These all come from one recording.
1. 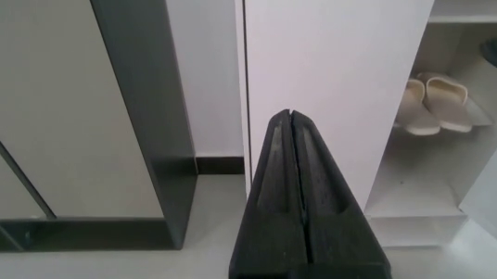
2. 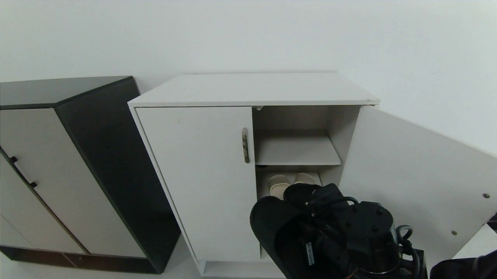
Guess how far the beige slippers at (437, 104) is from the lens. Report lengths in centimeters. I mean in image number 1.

60.3 centimetres.

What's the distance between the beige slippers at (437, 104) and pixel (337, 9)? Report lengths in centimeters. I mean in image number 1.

36.1 centimetres.

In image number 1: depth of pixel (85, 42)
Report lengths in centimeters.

42.7 centimetres.

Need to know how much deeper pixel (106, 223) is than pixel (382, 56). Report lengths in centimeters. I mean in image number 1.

33.2 centimetres.

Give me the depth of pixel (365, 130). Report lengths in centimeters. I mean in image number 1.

51.3 centimetres.

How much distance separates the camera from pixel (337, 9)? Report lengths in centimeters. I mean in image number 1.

38.3 centimetres.

